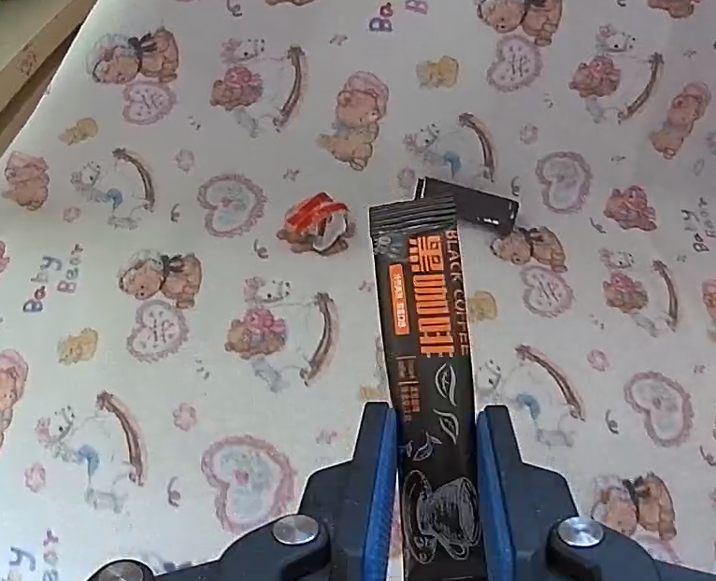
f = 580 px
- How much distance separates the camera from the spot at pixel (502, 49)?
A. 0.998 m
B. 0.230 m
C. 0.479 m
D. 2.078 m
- B.
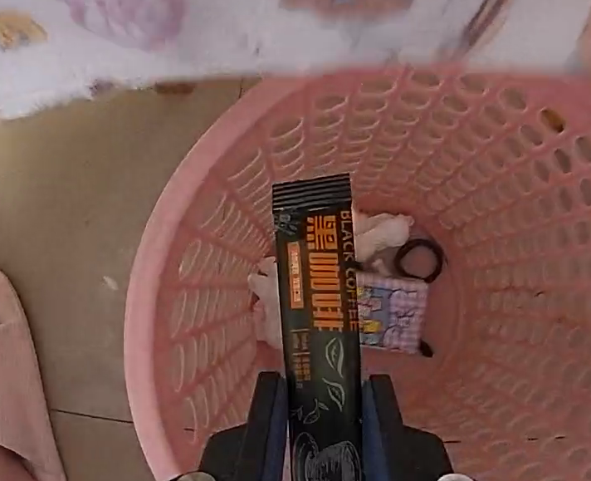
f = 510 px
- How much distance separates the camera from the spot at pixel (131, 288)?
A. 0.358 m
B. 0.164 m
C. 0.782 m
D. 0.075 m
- B.
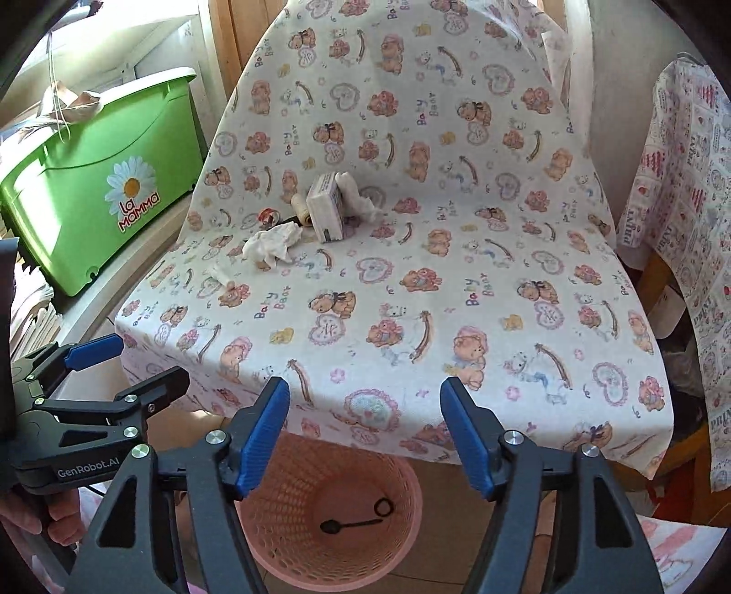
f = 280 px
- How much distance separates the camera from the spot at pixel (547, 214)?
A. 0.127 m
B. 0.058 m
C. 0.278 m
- C.
